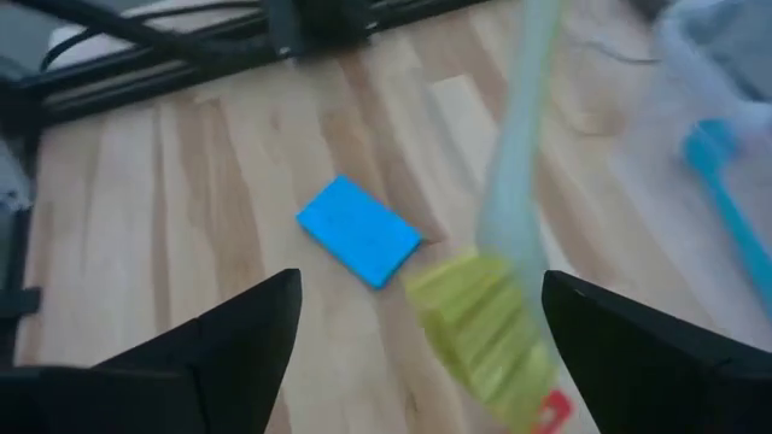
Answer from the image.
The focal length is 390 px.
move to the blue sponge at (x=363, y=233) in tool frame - 3.1 cm left; 8.3 cm down; 23.5 cm forward.
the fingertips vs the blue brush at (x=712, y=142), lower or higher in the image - Lower.
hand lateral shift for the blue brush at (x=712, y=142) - 27.1 cm right.
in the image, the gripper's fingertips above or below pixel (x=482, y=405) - Above.
